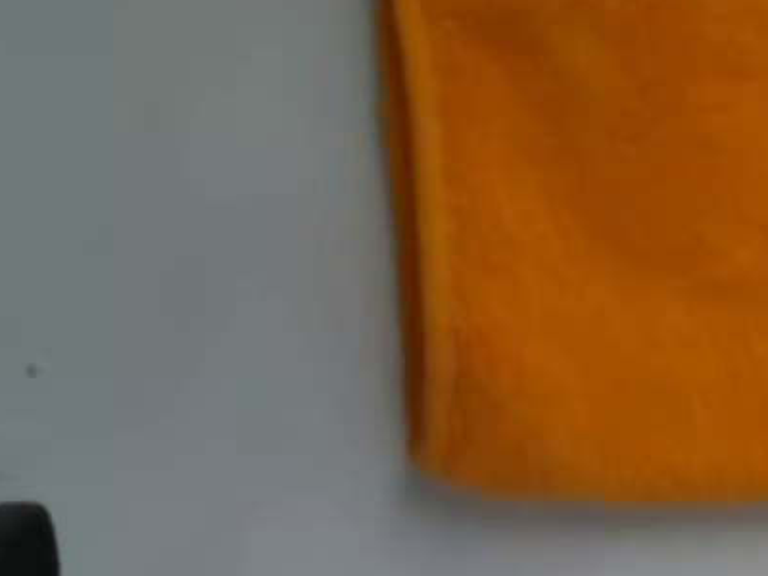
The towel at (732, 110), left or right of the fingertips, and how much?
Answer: Should be 5.0 centimeters right.
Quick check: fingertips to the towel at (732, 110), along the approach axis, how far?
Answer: It's 12.3 centimeters.
